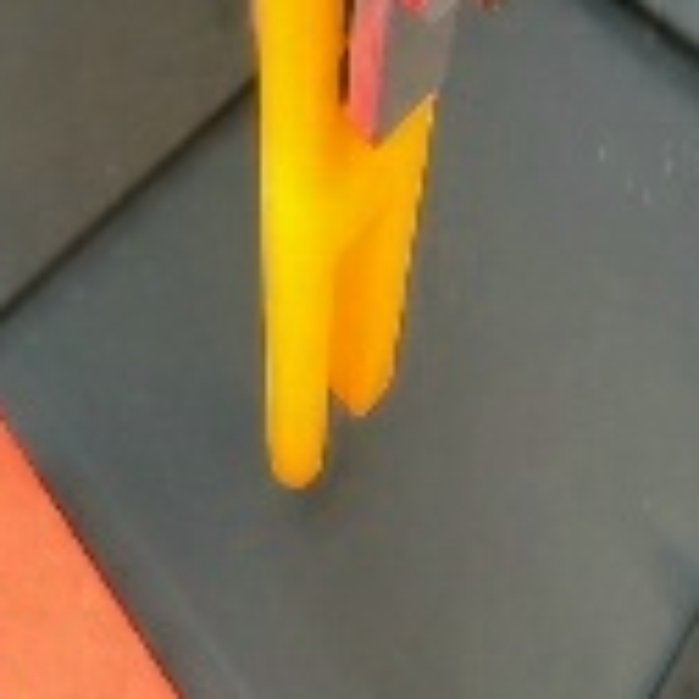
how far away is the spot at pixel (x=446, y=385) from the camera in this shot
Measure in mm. 292 millimetres.
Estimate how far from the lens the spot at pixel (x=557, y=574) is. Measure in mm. 269 millimetres.
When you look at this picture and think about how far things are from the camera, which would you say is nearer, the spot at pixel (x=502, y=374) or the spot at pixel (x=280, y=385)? The spot at pixel (x=280, y=385).
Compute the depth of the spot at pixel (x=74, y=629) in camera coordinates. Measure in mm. 207 millimetres.
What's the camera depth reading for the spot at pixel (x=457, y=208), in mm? 320 millimetres.
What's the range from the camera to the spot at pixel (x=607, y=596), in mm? 268 millimetres.
